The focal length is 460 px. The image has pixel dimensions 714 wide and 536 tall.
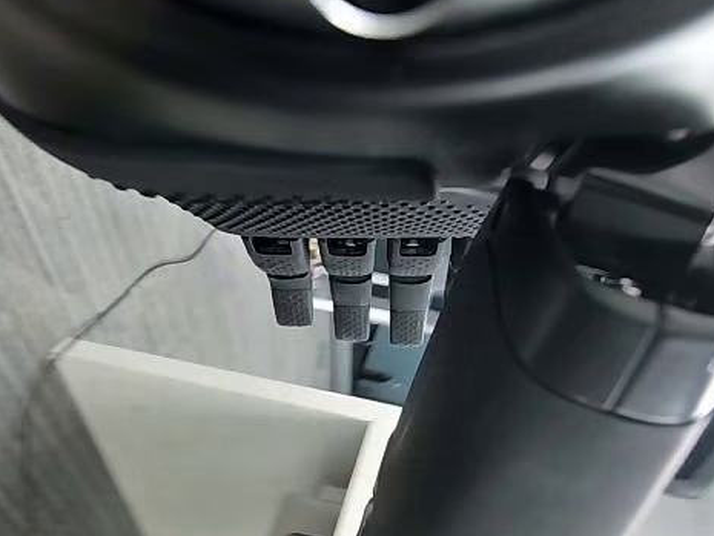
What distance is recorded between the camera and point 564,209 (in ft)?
0.193

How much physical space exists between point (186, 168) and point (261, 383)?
0.917 meters

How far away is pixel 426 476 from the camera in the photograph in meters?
0.074

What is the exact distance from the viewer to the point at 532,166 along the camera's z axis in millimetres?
62

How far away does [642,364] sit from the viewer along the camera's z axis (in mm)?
54

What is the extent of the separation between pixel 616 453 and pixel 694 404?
0.012 metres

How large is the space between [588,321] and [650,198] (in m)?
0.017

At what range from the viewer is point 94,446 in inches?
44.67

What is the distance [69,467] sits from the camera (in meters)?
1.065

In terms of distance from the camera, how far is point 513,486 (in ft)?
0.214

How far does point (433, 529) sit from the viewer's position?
7.5 cm

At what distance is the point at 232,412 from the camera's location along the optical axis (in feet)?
3.130

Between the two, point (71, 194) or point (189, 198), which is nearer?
point (189, 198)

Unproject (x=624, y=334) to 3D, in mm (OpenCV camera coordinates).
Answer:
(32, 8, 54)

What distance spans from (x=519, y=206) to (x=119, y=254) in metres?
1.234

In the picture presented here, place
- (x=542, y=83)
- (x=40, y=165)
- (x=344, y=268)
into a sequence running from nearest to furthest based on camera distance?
(x=542, y=83), (x=344, y=268), (x=40, y=165)

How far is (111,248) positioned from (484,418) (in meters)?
1.211

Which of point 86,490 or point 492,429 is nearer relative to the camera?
point 492,429

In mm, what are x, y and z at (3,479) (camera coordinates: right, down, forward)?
(-678, 409, 903)

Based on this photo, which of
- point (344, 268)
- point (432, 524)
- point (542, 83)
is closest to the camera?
point (542, 83)

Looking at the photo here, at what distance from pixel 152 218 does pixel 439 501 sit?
130.7cm

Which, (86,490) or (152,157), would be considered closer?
(152,157)

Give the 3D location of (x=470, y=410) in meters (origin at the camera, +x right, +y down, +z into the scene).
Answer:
(0.017, 0.021, 0.066)
